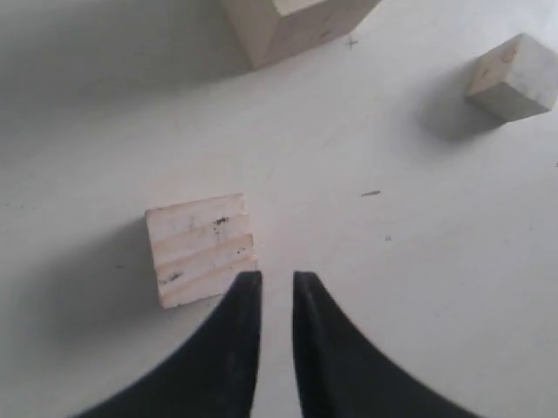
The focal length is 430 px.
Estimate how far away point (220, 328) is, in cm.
8.5
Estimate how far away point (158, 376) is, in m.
0.068
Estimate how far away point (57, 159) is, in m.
0.245
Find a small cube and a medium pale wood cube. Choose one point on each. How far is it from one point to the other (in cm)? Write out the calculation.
Small cube: pixel (514, 86), depth ≈ 27.3 cm
Medium pale wood cube: pixel (202, 239), depth ≈ 21.1 cm
Difference in the image plane ≈ 20.7 cm
Depth difference = 27.3 - 21.1 = 6.2 cm
Straight-line distance = sqrt(difference in the image plane^2 + depth difference^2) = sqrt(20.7^2 + 6.2^2) = 21.6 cm
